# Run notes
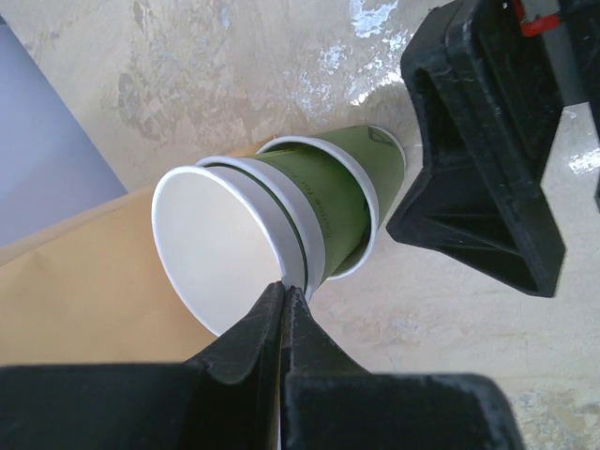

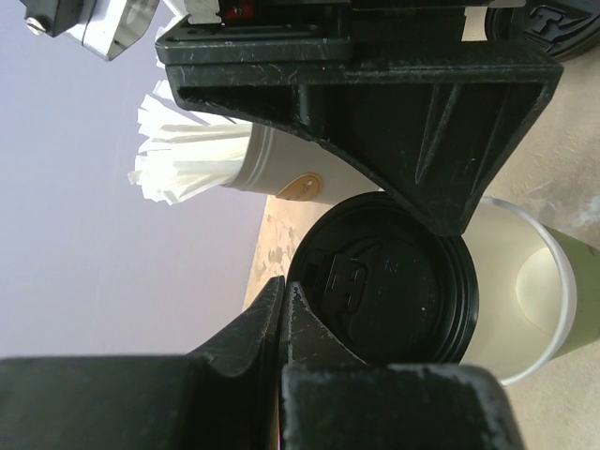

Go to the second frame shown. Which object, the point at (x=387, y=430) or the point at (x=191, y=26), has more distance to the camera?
the point at (x=191, y=26)
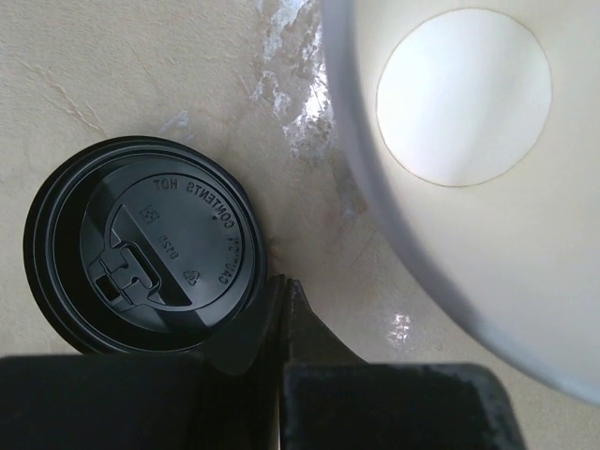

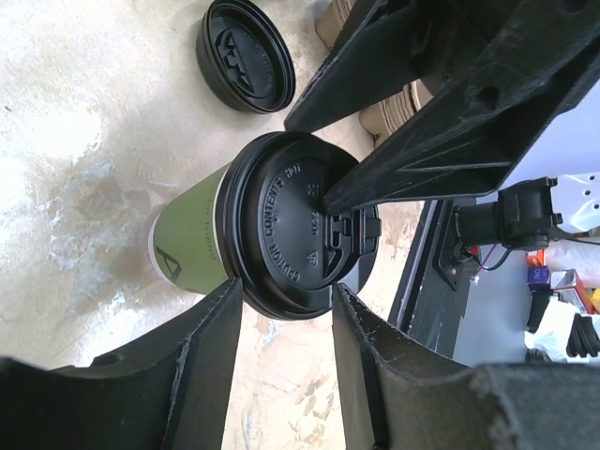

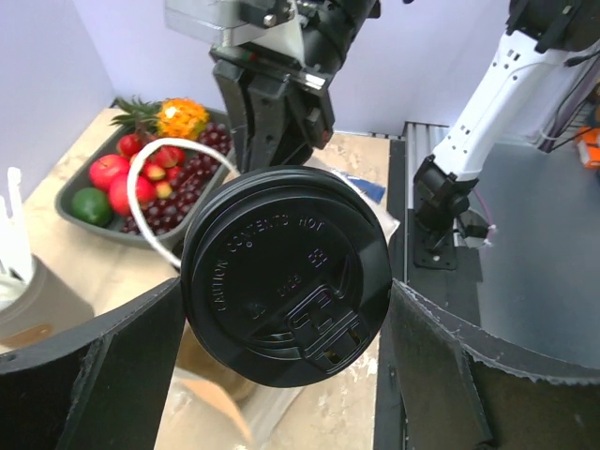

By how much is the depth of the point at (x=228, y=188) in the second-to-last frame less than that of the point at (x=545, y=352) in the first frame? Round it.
16 cm
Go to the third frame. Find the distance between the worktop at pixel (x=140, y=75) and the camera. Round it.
14 cm
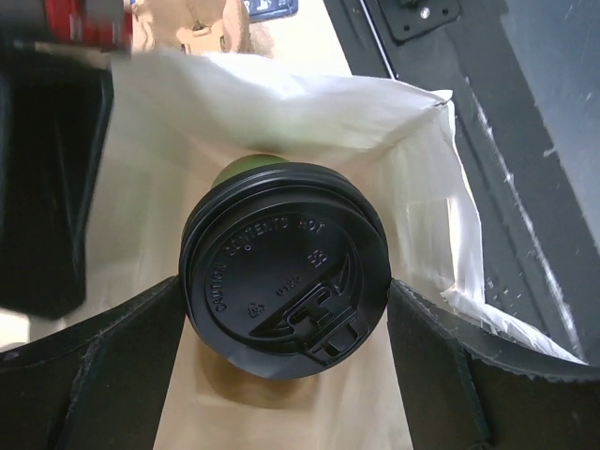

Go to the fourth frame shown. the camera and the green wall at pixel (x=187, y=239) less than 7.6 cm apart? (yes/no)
no
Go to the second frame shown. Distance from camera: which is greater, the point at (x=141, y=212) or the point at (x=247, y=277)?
the point at (x=247, y=277)
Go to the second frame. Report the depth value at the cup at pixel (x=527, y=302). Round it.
25 cm
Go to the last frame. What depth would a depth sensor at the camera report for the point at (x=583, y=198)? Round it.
34 cm
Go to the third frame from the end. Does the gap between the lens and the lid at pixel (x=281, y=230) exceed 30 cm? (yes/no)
no
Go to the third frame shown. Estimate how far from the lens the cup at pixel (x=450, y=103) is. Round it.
13 cm
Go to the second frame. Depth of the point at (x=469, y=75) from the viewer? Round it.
9 cm
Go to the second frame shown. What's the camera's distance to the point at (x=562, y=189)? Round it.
24 cm
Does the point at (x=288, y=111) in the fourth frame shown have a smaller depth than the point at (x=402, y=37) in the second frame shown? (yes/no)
no
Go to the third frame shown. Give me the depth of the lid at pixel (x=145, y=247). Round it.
15 cm
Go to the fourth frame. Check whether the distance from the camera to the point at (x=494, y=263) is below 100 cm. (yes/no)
yes
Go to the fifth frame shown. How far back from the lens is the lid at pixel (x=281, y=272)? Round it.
14 cm
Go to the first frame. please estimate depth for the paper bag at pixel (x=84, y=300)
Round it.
17 cm
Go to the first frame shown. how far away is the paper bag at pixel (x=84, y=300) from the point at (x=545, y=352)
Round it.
34 cm
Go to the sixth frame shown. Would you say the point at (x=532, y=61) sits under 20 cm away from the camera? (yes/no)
no
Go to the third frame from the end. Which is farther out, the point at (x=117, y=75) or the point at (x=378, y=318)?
the point at (x=117, y=75)
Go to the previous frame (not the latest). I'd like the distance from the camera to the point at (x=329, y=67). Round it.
26 cm
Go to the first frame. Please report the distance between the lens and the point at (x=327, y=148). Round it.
19 cm
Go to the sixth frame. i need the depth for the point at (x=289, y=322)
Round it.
14 cm
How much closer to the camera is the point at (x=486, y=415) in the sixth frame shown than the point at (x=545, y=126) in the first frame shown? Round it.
3 cm
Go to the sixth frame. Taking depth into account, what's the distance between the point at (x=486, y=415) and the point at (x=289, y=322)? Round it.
8 cm
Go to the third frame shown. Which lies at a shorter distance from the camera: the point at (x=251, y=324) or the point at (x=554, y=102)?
the point at (x=251, y=324)
